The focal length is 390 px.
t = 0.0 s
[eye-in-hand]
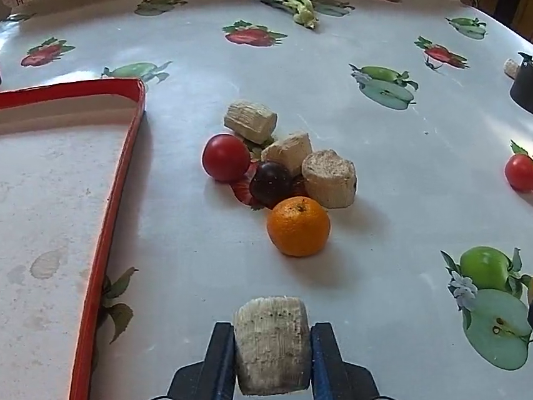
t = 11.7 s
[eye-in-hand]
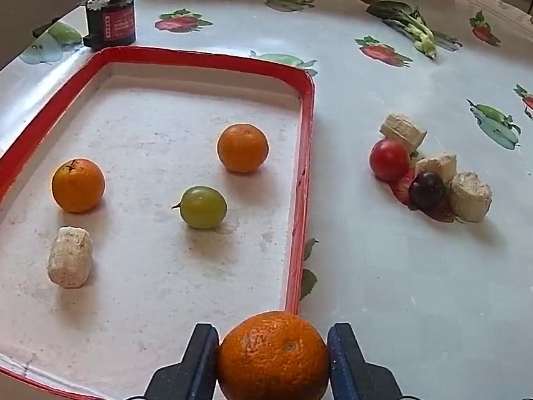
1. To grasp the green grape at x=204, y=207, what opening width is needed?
1.1 inches
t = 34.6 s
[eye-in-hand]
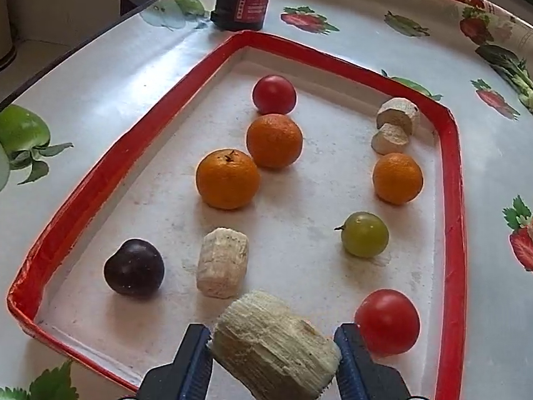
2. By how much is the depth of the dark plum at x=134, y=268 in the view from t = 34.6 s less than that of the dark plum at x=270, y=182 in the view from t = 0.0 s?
2.9 inches
